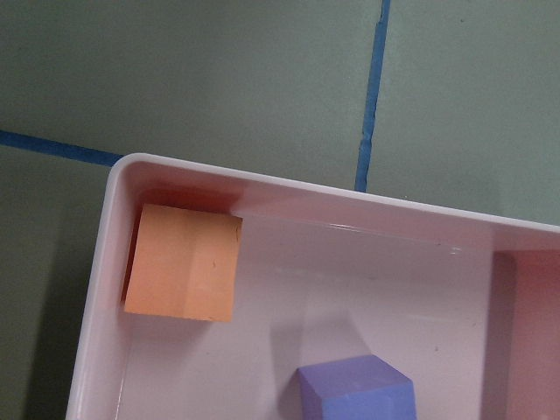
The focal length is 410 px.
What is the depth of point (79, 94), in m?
0.295
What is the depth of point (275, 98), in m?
0.323
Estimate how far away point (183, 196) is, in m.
0.276
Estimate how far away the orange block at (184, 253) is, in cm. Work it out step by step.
Real size ~ 6.2 cm
Endpoints: (177, 316), (190, 210)
Apparent size = sqrt((190 - 177)**2 + (316 - 210)**2) = 107 px
Depth = focal length * real size / apparent size = 410 * 6.2 / 107 = 23.8 cm
